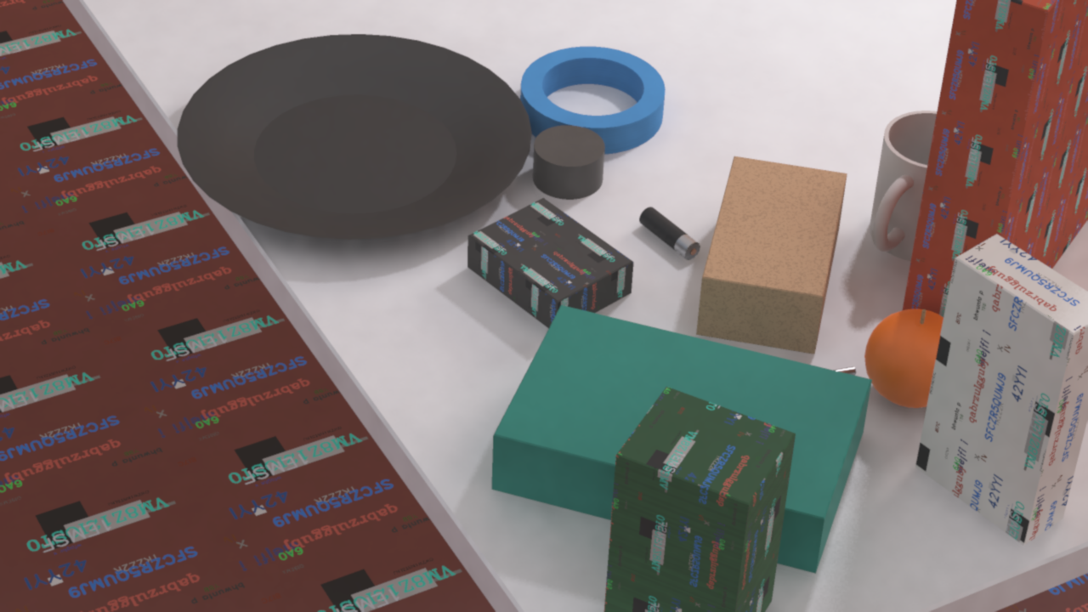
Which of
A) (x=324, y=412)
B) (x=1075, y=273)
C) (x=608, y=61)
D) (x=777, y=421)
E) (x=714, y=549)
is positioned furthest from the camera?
(x=324, y=412)

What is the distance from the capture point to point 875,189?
1.627m

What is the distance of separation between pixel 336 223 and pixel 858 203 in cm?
37.4

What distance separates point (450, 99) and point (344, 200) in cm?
14.0

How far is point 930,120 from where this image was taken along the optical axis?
5.336 feet

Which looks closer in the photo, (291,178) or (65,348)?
(291,178)

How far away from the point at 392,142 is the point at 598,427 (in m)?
0.378

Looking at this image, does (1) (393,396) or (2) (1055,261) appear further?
(2) (1055,261)

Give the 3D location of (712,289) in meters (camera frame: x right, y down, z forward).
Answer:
(0.110, -0.011, 1.526)

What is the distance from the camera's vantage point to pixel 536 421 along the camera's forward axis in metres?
1.413

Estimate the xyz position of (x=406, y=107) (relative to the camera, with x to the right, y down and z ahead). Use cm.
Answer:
(-10.2, -14.8, 173.8)

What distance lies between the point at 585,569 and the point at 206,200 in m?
0.467

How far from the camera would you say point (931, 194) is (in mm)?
1465

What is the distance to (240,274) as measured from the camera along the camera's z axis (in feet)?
8.684

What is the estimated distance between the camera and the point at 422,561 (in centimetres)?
231.0

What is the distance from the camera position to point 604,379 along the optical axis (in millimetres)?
1445

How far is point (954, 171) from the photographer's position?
1446mm
